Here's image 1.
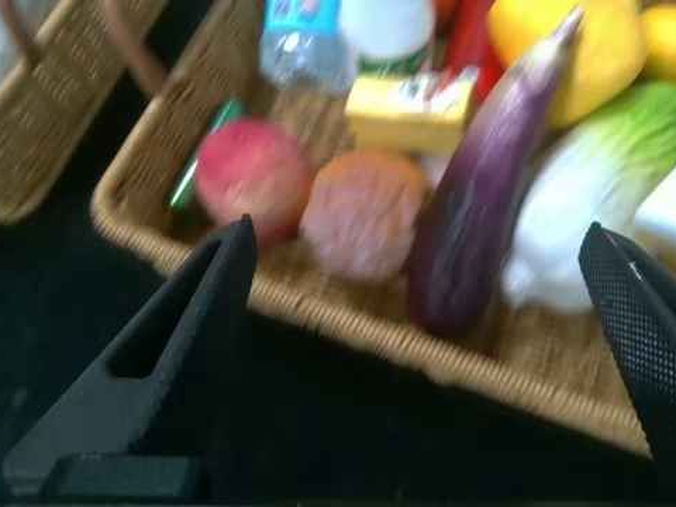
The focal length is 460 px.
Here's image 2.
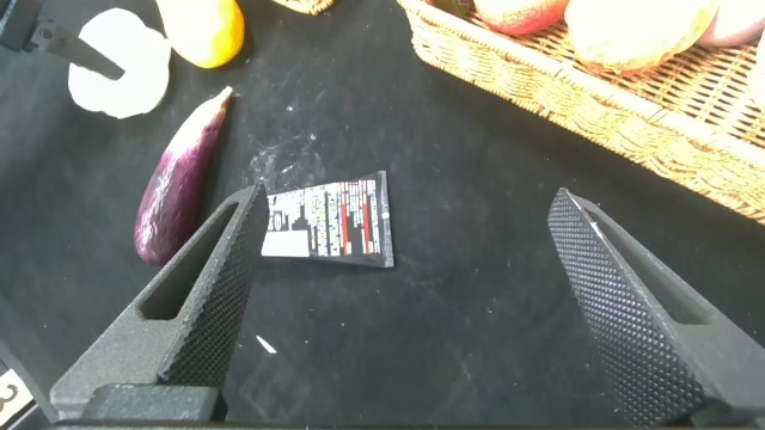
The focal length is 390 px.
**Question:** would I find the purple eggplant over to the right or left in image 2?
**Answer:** Left.

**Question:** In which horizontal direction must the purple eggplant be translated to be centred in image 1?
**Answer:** Left.

